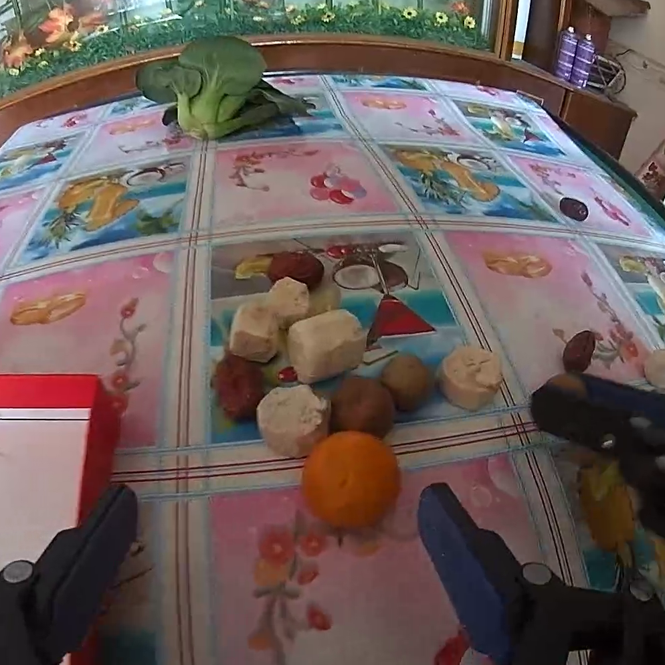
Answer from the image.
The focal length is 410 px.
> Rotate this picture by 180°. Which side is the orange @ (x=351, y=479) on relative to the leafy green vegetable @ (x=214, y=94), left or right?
left
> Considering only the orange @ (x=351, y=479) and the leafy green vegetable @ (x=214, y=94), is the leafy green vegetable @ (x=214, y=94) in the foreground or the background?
the background
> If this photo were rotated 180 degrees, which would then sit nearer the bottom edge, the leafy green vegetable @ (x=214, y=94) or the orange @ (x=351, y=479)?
the leafy green vegetable
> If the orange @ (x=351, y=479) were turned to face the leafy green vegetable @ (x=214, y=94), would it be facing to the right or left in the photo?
left
